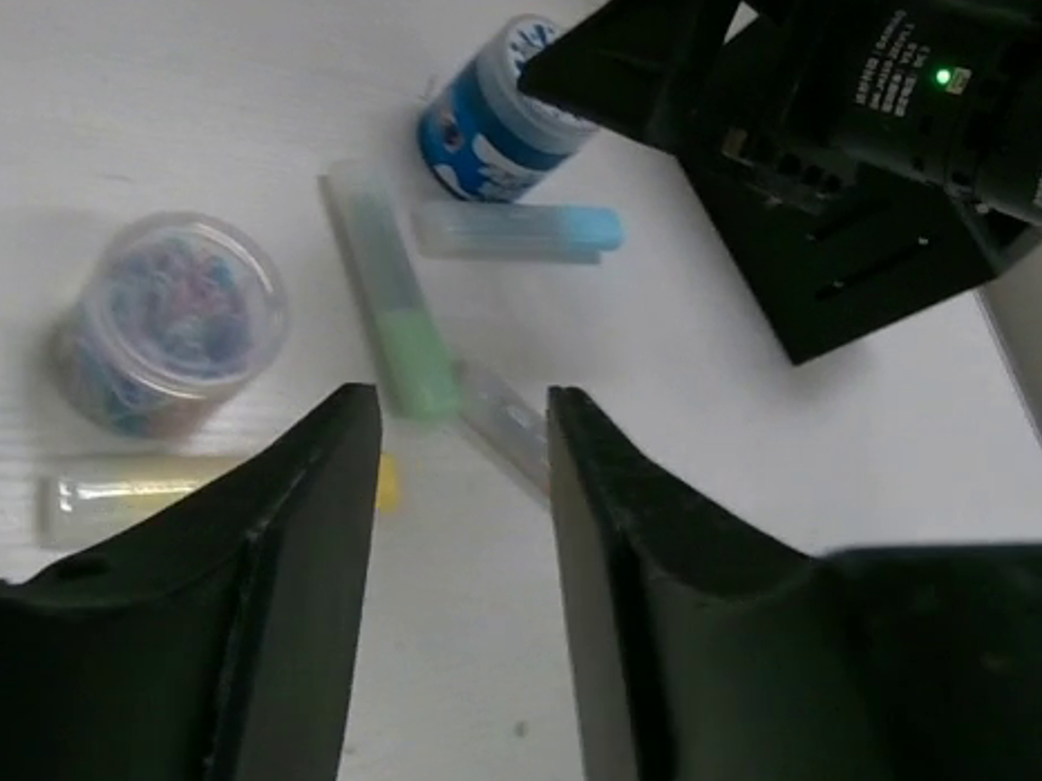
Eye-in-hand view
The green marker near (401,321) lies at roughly 35 centimeters from the camera.
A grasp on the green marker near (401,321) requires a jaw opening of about 2 centimeters.
